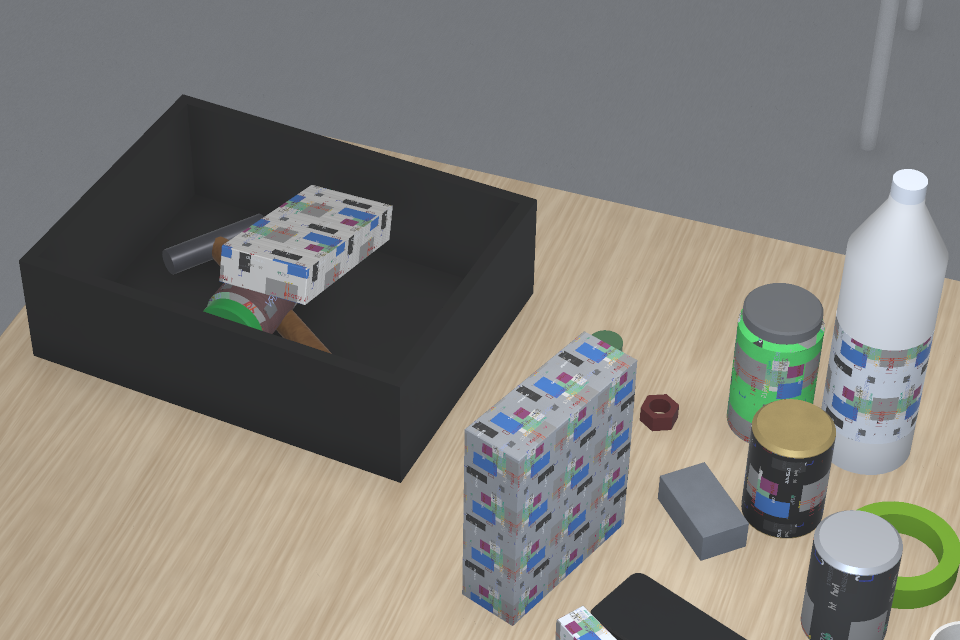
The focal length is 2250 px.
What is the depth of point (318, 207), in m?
2.20
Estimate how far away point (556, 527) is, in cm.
192.1
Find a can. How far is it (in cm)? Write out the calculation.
Pixel: (788, 468)
Edges: (775, 537), (798, 400)
Size in pixels = sqrt((798 - 775)^2 + (537 - 400)^2) = 139 px
Physical size ≈ 12.6 cm
Depth = focal length * physical size / size in pixels = 2250 * 12.6 / 139 = 204.0 cm
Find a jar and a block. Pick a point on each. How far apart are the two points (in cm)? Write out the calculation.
Jar: at (774, 352), depth ≈ 202.5 cm
Block: at (703, 511), depth ≈ 200.5 cm
Offset in the image plane ≈ 15.6 cm
Depth offset = 202.5 - 200.5 = 2.0 cm
Straight-line distance = sqrt(offset in the image plane^2 + depth offset^2) = sqrt(15.6^2 + 2.0^2) = 15.7 cm
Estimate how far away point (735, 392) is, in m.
2.09
